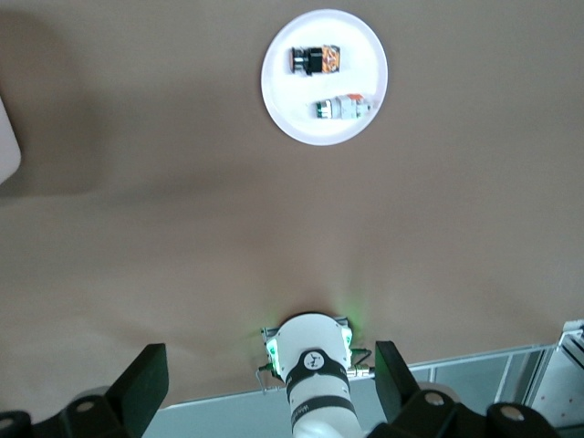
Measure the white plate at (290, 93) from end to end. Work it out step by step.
Physical size ≈ 18.6 cm
Opposite edges: (277, 125), (372, 30)
Size in the image = √((372 - 277)² + (125 - 30)²) = 134 px
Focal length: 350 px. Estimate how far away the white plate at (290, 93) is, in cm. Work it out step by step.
Distance from the camera = focal length · physical size / size in the image = 350 · 18.6 / 134 = 48.6 cm
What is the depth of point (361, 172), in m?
0.60
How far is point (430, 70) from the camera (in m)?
0.53
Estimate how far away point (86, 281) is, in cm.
65.4
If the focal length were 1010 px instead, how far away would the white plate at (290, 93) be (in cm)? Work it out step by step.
Distance from the camera = focal length · physical size / size in the image = 1010 · 18.6 / 134 = 140.2 cm
